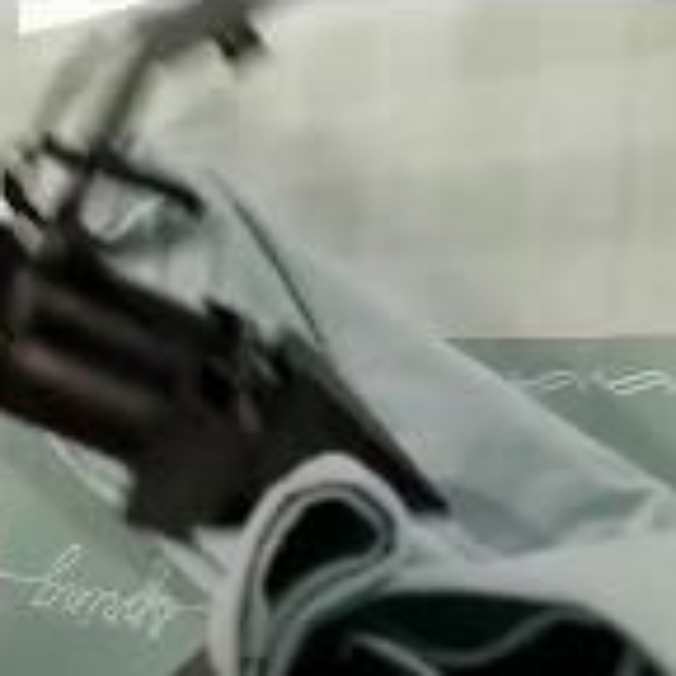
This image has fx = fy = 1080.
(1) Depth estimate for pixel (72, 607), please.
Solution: 56.1 cm
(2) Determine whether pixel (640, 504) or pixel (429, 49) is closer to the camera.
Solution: Pixel (640, 504)
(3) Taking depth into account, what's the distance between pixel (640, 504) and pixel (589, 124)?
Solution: 16.2 cm
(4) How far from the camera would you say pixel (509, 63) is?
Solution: 49.7 cm
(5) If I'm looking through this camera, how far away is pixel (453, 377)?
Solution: 47.3 cm
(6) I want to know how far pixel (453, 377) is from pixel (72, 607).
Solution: 24.7 cm
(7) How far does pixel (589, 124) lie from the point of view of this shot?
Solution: 47.2 cm
